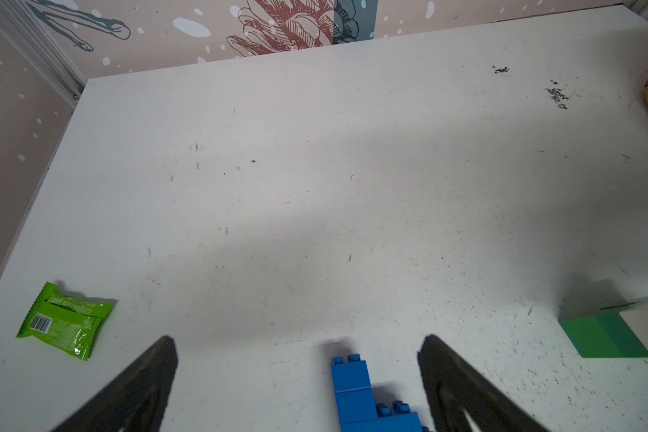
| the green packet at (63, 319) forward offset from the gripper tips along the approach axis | 123 millimetres. |
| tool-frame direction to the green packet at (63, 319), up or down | Down. |
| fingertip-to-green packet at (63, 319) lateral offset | 248 millimetres to the left. |
